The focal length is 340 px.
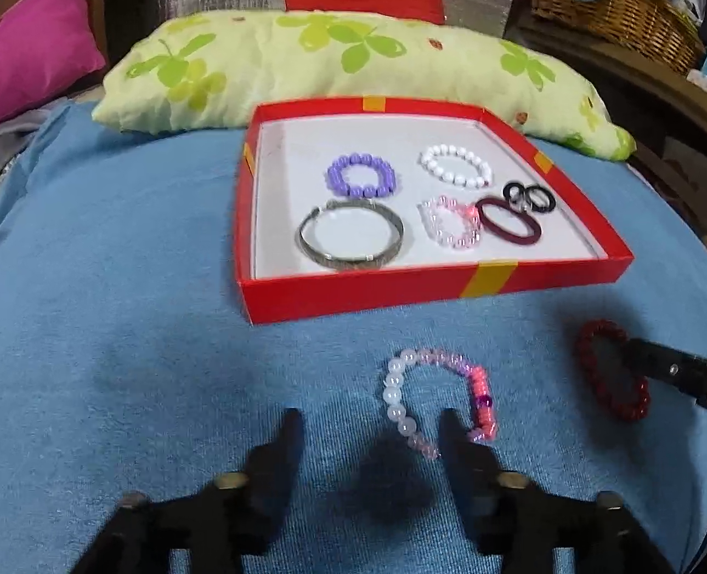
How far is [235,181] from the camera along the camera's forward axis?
0.833 ft

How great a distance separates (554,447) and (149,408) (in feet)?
0.630

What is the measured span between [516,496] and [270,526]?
0.203 ft

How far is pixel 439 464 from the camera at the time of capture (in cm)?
12.2

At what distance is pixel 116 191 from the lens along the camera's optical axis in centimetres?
25.7

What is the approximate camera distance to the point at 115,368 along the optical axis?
5.49 inches

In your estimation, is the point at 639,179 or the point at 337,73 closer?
the point at 337,73

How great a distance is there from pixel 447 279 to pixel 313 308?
0.223 feet

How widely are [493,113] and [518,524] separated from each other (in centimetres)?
40.7

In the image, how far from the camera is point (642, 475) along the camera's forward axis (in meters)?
0.110

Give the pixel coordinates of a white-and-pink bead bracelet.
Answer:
(436, 402)

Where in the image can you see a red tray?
[423,289]

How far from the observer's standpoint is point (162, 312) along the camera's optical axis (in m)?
0.165

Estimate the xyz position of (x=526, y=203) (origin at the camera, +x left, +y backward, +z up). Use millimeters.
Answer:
(-140, -245, 73)

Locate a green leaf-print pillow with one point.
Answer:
(346, 64)

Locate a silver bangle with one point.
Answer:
(349,234)

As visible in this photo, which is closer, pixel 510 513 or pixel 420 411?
pixel 510 513

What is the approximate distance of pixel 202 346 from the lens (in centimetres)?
15.2

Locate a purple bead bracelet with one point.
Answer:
(361, 175)

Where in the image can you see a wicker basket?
(615, 4)

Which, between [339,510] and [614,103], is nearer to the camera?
[339,510]

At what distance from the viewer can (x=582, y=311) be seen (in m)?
0.183

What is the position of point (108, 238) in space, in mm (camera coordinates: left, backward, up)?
(188, -208, 44)
